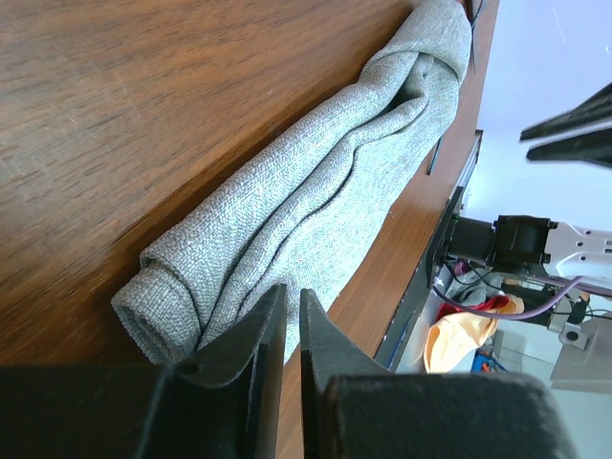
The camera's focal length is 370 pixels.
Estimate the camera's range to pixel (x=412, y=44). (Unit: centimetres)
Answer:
That's 18.9 centimetres.
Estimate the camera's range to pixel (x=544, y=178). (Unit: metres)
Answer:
That's 0.756 metres.
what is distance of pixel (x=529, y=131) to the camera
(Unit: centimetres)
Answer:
Around 15.4 centimetres.
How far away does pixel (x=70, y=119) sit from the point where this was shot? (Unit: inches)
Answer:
Close to 2.8 inches.
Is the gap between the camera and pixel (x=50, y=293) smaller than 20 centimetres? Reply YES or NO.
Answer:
YES
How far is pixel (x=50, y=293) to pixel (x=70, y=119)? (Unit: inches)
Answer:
1.4 inches
